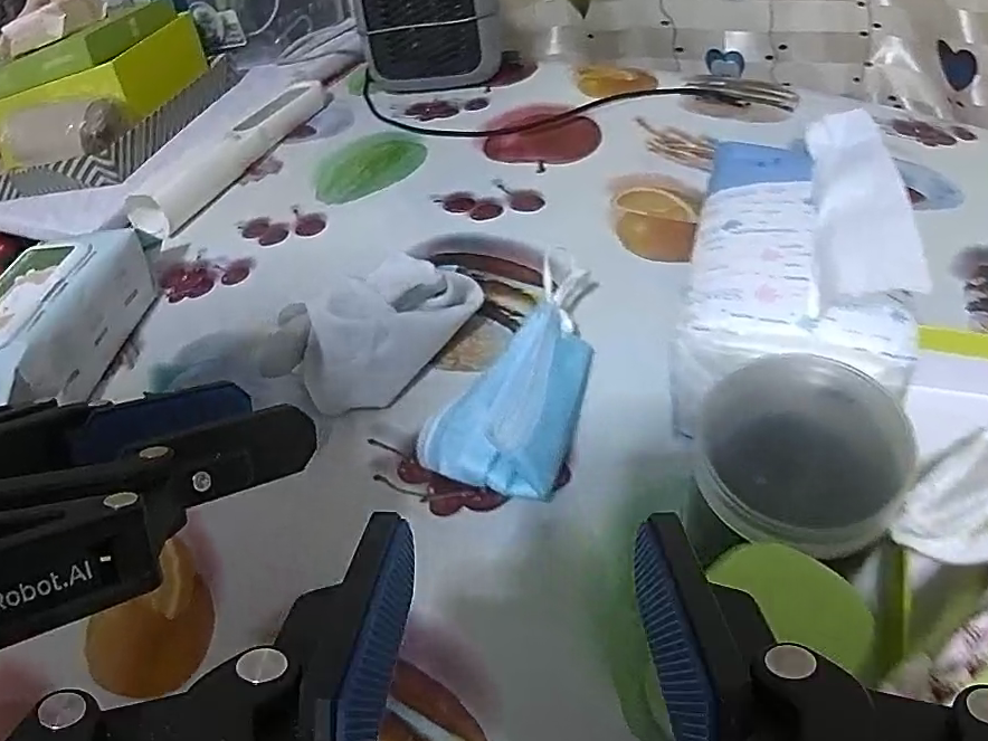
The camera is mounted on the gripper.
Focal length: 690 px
Operator: Subtracting the camera distance of the lidded plastic jar seen at [799, 450] from that of the crumpled white sock seen at [373, 326], is the result negative or positive?
Robot: positive
Operator: If a text caption were centered exactly between the green lid seen at [792, 605] and the crumpled white sock seen at [373, 326], on which side of the caption would the green lid seen at [792, 605] be: left or right?
Robot: right
Operator: Shove the lidded plastic jar seen at [799, 450] toward the crumpled white sock seen at [373, 326]: does it go left or right in this picture?
Robot: left
Operator: If every pixel's x is replaced by image width minus x, does the tissue pack seen at [799, 256] then sit to the right or left of the folded blue face mask seen at [515, 409]?
Robot: left
Operator: Turn this picture upside down. Is the folded blue face mask seen at [515, 409] then on the right or left of the lidded plastic jar seen at [799, 450]?
Robot: right
